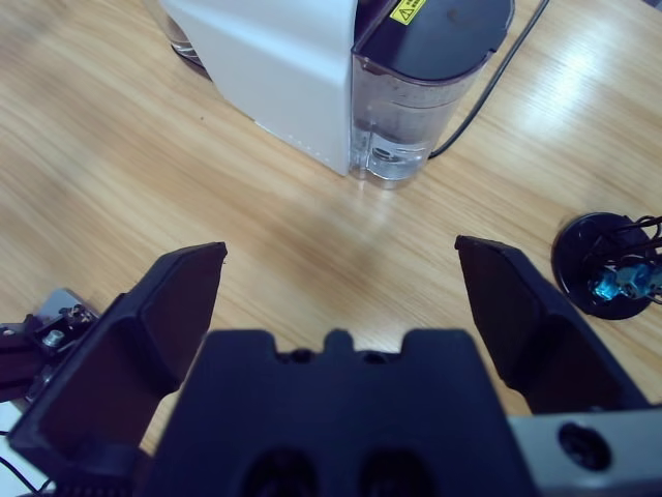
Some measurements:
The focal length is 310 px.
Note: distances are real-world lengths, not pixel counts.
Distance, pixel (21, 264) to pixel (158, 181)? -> 181 millimeters
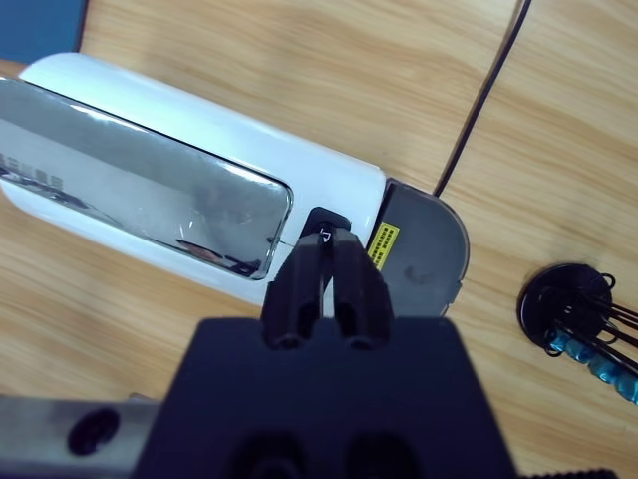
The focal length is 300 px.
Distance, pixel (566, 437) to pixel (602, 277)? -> 228 millimeters
